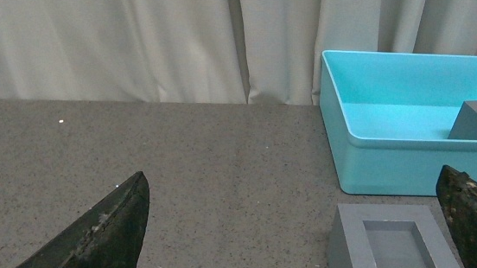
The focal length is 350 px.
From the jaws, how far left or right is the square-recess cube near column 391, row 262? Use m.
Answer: 0.111 m right
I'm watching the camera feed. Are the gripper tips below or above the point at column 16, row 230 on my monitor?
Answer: above
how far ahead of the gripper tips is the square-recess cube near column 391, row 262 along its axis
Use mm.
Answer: 120 mm
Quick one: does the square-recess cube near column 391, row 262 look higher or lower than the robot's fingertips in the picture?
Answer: lower
